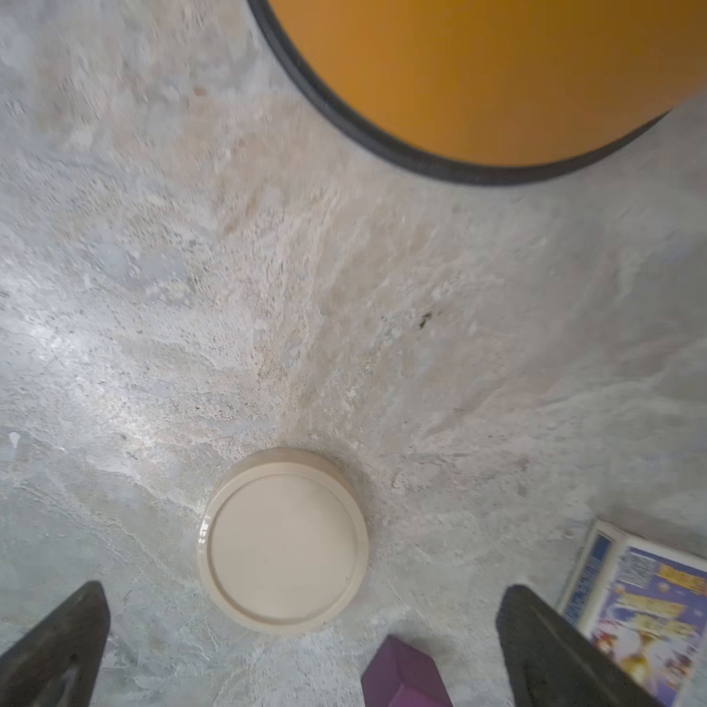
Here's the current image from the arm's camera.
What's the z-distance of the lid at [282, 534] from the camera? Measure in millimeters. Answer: 190 mm.
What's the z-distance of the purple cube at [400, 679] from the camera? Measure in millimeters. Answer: 186 mm.
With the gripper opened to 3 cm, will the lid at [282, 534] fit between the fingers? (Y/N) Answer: N.
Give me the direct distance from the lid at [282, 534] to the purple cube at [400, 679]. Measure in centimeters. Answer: 8 cm.
